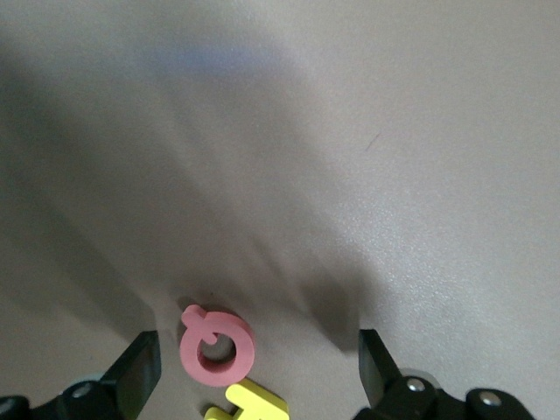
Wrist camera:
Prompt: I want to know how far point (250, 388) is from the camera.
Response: approx. 15.2 centimeters

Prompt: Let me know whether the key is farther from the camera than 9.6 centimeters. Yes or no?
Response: This photo doesn't show any key.

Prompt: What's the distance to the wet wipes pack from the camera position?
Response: I can't tell, because I don't see any wet wipes pack.

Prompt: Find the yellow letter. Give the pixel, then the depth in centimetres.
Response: (249, 404), 15.1 centimeters

